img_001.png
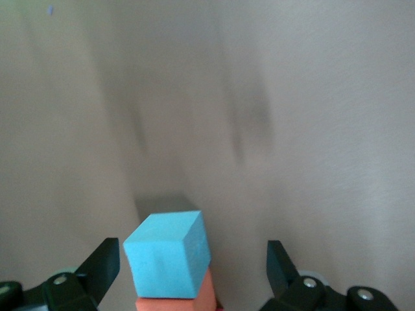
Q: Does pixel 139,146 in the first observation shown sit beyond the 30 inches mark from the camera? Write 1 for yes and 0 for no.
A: 0
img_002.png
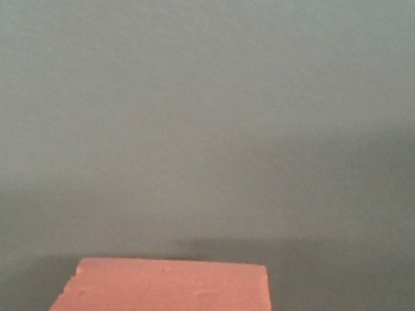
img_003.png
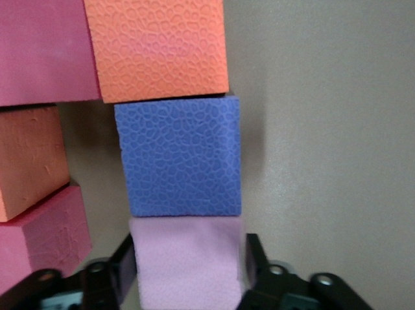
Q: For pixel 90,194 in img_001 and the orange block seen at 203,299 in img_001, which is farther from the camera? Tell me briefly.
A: It would be pixel 90,194 in img_001.
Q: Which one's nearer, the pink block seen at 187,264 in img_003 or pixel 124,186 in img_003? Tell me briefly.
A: The pink block seen at 187,264 in img_003, by the look of it.
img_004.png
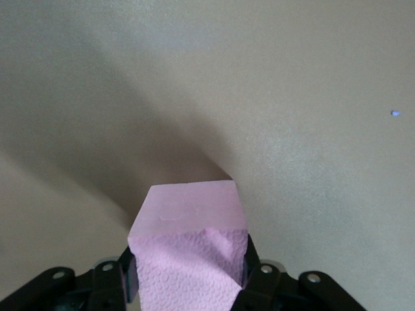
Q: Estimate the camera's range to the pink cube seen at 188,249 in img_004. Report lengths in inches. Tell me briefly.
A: 5.0 inches, roughly.
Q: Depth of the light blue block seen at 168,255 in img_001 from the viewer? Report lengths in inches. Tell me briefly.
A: Roughly 8.4 inches.
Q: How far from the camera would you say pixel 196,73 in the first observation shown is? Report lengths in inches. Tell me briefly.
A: I'd estimate 9.2 inches.
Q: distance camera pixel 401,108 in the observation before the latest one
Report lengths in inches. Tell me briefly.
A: Pixel 401,108 in the observation before the latest one sits about 6.5 inches away.
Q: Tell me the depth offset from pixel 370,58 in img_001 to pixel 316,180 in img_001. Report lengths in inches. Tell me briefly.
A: It's 1.3 inches farther away.
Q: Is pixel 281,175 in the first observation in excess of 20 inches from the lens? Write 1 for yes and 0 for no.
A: 0
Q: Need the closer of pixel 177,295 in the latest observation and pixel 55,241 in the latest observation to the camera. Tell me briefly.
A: The nearer one is pixel 177,295 in the latest observation.
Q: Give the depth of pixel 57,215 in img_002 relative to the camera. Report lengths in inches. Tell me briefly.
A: That's 8.3 inches.
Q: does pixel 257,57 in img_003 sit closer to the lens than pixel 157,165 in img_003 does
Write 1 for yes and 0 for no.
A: 0
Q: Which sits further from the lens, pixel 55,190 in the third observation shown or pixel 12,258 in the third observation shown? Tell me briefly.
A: Looks like pixel 55,190 in the third observation shown.
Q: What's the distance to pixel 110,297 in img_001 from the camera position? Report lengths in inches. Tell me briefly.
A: Depth: 13.1 inches.
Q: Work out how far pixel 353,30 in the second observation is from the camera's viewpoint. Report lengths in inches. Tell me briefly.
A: The camera is 8.2 inches from pixel 353,30 in the second observation.
